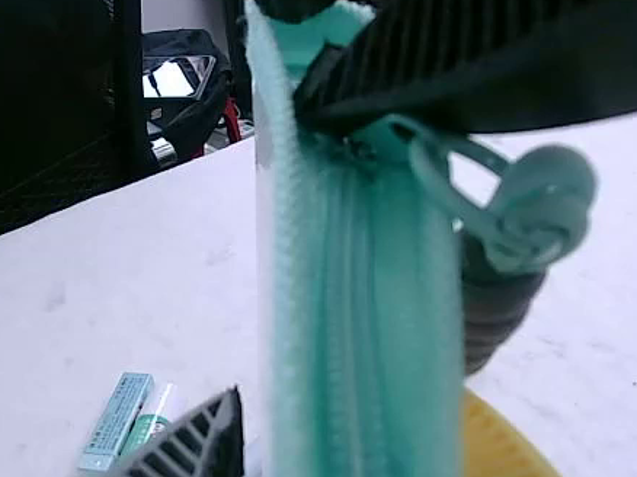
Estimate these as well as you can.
Operator: how much deeper in the frame is the spot at (x=124, y=47) than the spot at (x=58, y=416)
Give it in inches. No need to be exact. Digits only.
Robot: 13
Operator: For the log: distance between the spot at (x=143, y=317) and the spot at (x=544, y=405) in inches? No need to be exact. Digits only.
Robot: 9
Operator: Which is farther away in this picture, the spot at (x=544, y=405) or the spot at (x=598, y=231)?
Robot: spot at (x=598, y=231)
Operator: I want to know how far the spot at (x=124, y=47) is from the spot at (x=58, y=416). Give it in inches. No need to be exact. Digits only.
Robot: 17
Operator: How do the spot at (x=153, y=181) and the spot at (x=143, y=317) compare, which is closer to the camera?
Robot: spot at (x=143, y=317)
Operator: Give an estimate of the distance between the spot at (x=153, y=181) and the spot at (x=598, y=231). Give it in inches. No need to be exact. Digits only.
Robot: 13
Operator: How far away does the spot at (x=53, y=74) sit from the point where this was shot in inches? No need to be exact. Digits only.
Robot: 24
